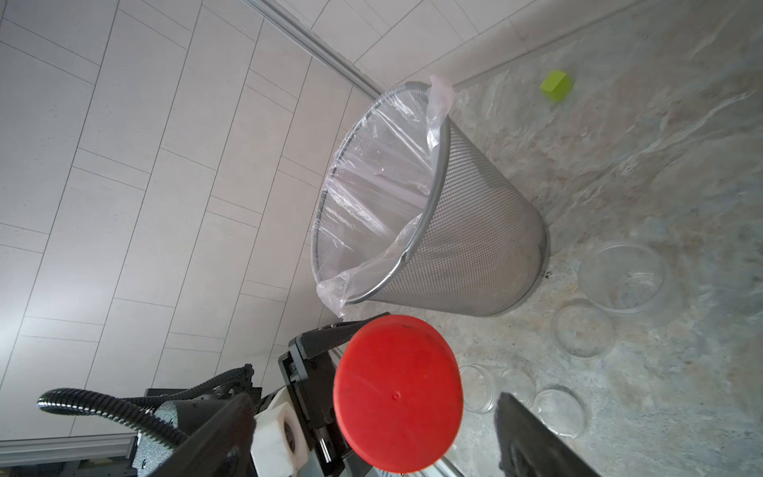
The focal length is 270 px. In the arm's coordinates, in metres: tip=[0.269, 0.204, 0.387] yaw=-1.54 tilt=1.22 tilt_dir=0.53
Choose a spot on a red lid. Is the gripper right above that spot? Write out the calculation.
Red lid: pixel (398, 396)
Where the gripper would land: (640, 411)
Error right in the image ≈ -0.003 m
Error up in the image ≈ 0.003 m
Image right, in the arm's axes = (cos(yaw), sin(yaw)) = (cos(-1.54), sin(-1.54)) = (0.031, -1.000)
Image up, in the arm's axes = (-sin(yaw), cos(yaw)) = (1.000, 0.031)
Move = error right × image right + error up × image up = -0.003 × (0.031, -1.000) + 0.003 × (1.000, 0.031) = (0.003, 0.003) m
Target = tip + move = (0.269, 0.204) + (0.003, 0.003) = (0.272, 0.207) m
Distance to move = √(0.003² + 0.003²) = 0.004 m
Lined up (within 0.02 m)? 0.004 < 0.02, so yes
